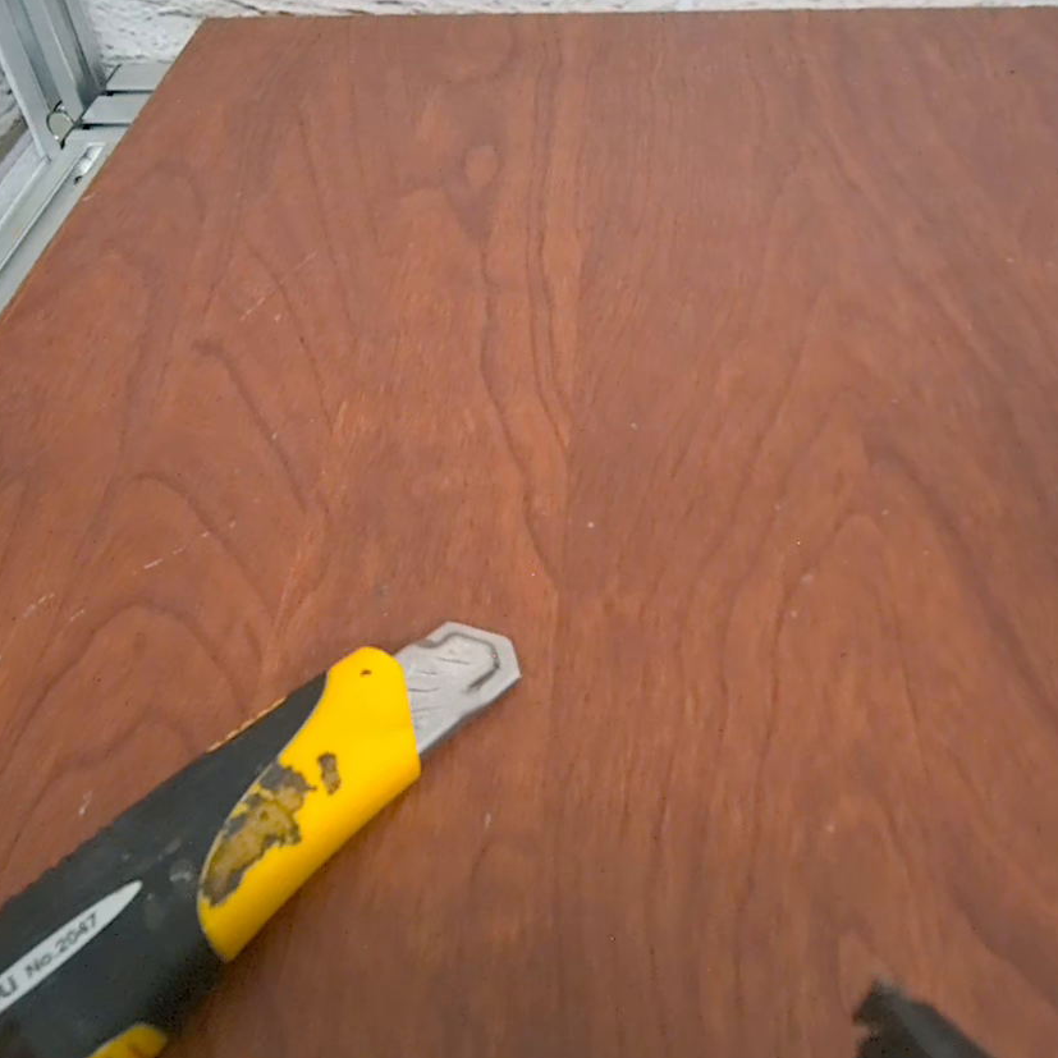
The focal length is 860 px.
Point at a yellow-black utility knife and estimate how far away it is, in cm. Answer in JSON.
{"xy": [94, 958], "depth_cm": 13.9}
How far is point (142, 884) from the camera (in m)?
0.146
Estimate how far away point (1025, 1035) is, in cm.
14.1
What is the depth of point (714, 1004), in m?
0.147
